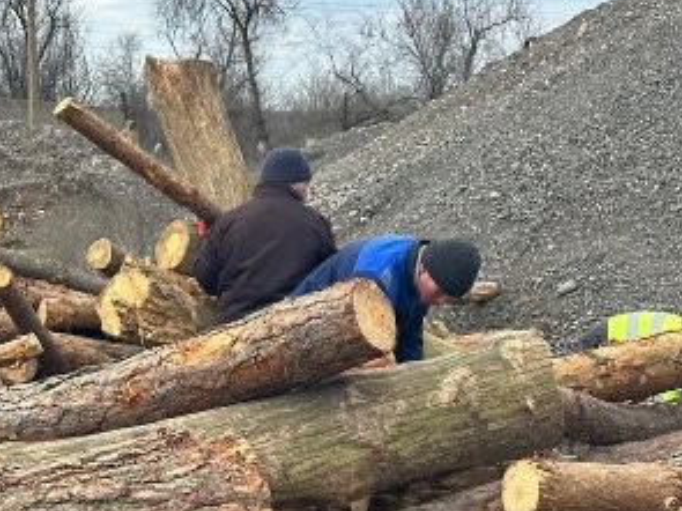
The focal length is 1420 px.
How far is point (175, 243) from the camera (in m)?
7.582
